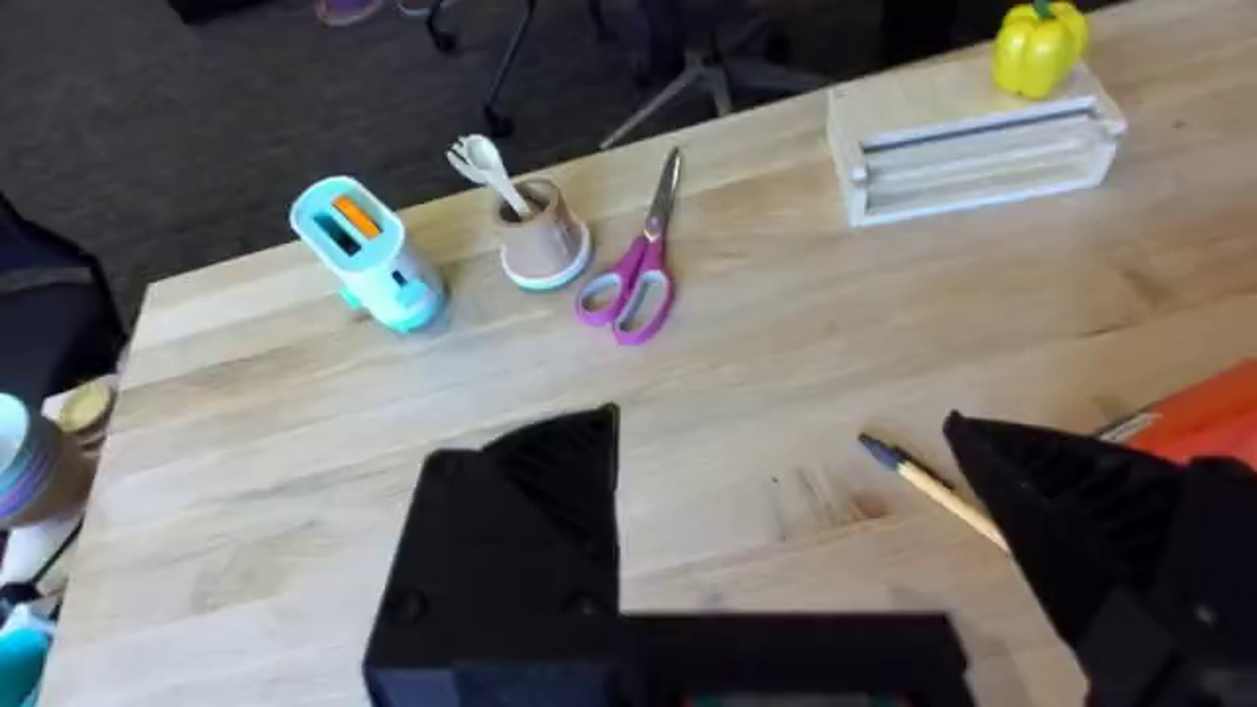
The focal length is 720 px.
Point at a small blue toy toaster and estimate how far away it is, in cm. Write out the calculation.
Location: (368, 250)
Edge pixels: (316, 183), (423, 329)
Size in pixels = √((423 − 316)² + (329 − 183)²) = 181 px
True size ≈ 14.9 cm
Distance = focal length × true size / size in pixels = 720 × 14.9 / 181 = 59.3 cm
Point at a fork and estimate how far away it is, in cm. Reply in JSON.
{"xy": [484, 163], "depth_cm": 55.0}
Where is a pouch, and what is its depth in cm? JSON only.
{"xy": [1199, 425], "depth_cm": 35.8}
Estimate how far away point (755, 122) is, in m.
0.62
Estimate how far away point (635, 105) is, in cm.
189.3
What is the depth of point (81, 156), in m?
2.44
